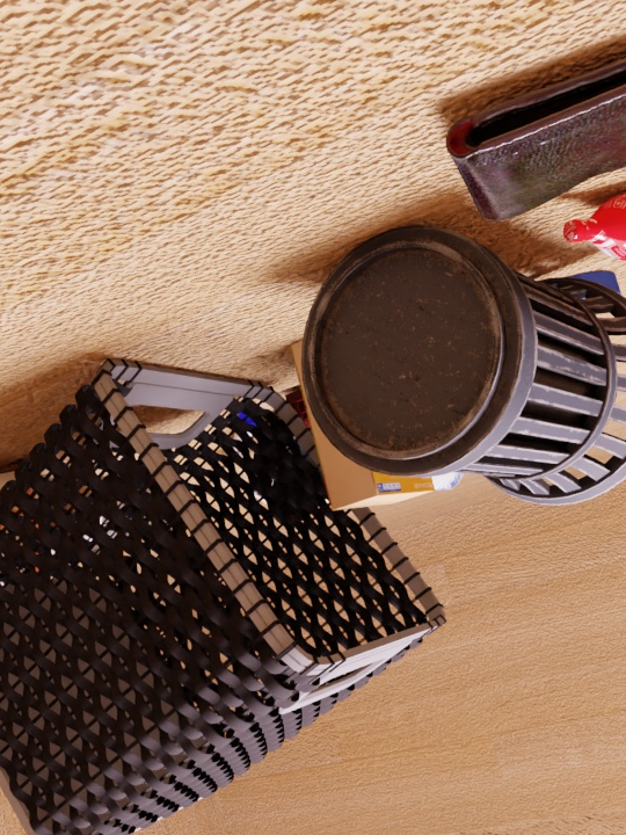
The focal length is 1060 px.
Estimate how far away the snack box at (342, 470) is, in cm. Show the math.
Endpoints: (287, 347), (426, 493)
Physical span ~ 15.2 cm
Span in the image = sqrt((426 - 287)**2 + (493 - 347)**2) = 202 px
Distance from the camera = focal length * physical span / span in the image = 1060 * 15.2 / 202 = 79.8 cm
